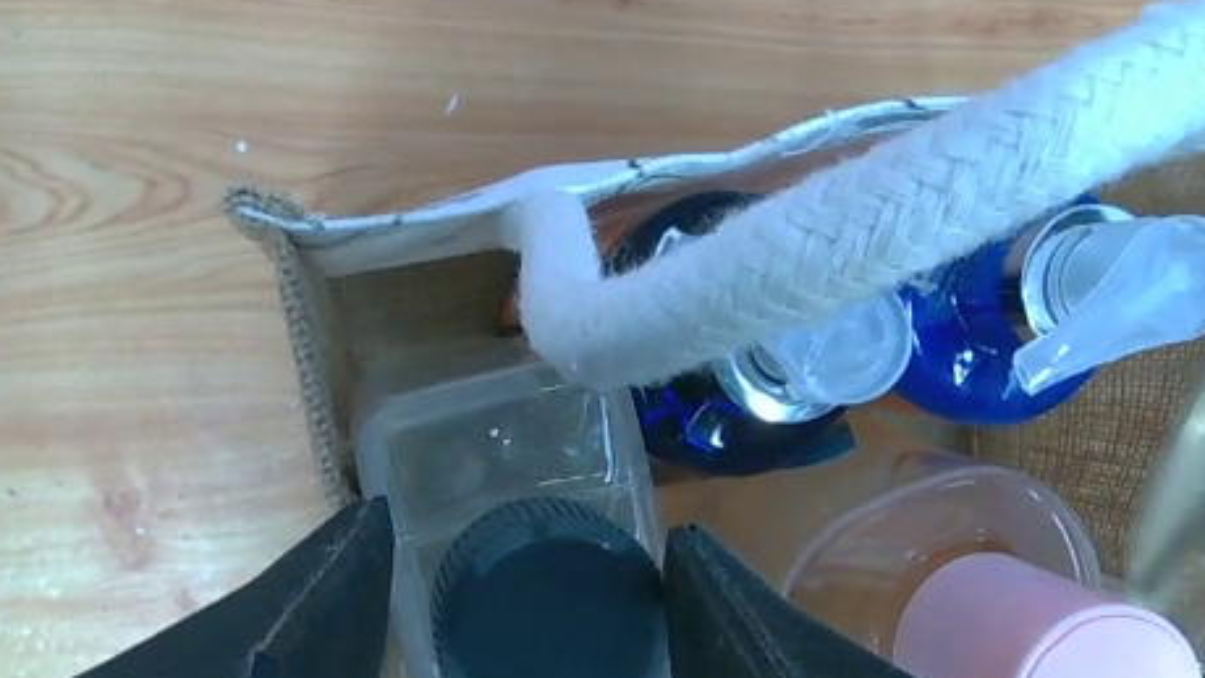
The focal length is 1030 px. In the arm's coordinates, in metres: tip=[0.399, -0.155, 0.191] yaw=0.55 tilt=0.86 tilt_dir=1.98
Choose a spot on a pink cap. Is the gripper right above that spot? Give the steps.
Pink cap: pixel (1033, 650)
Where the gripper would land: (524, 539)
Offset right in the picture ≈ 0.065 m
Offset up in the picture ≈ -0.012 m
Picture right, in the arm's axes = (cos(yaw), sin(yaw)) = (cos(0.55), sin(0.55)) = (0.853, 0.523)
Picture up, in the arm's axes = (-sin(yaw), cos(yaw)) = (-0.523, 0.853)
Move = offset right · picture right + offset up · picture up = 0.065 · (0.853, 0.523) + (-0.012) · (-0.523, 0.853) = (0.062, 0.024) m
New position = tip + move = (0.399, -0.155) + (0.062, 0.024) = (0.461, -0.131) m
Length of the move = √(0.062² + 0.024²) = 0.066 m
Lined up (within 0.02 m)? 0.066 ≥ 0.02, so no
